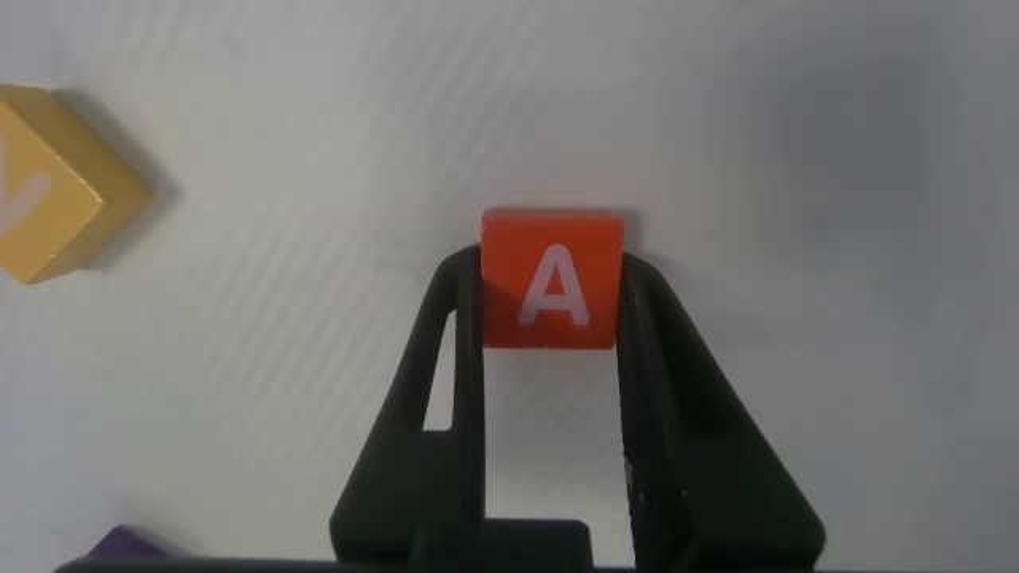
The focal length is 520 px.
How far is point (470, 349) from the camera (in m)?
0.09
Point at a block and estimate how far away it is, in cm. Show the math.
Pixel: (551, 279)
Endpoints: (552, 209), (552, 347)
Span in pixels = 347 - 209 = 138 px
Actual span: about 3.1 cm
Depth = focal length * actual span / span in pixels = 520 * 3.1 / 138 = 11.7 cm
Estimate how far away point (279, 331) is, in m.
0.13
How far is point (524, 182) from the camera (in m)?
0.12
